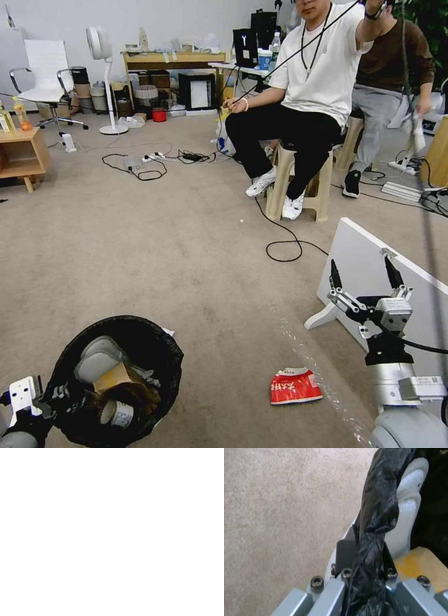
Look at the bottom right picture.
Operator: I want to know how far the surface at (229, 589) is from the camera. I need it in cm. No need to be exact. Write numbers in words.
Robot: Thirty-five centimetres.
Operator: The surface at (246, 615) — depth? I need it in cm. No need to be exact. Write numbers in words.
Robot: Thirty-four centimetres.
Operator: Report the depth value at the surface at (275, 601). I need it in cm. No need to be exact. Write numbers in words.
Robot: Thirty-six centimetres.
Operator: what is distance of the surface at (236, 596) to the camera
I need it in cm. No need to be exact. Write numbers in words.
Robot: Thirty-four centimetres.
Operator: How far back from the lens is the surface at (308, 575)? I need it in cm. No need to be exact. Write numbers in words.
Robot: Forty centimetres.
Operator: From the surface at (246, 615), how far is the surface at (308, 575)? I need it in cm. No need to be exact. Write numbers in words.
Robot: Fourteen centimetres.
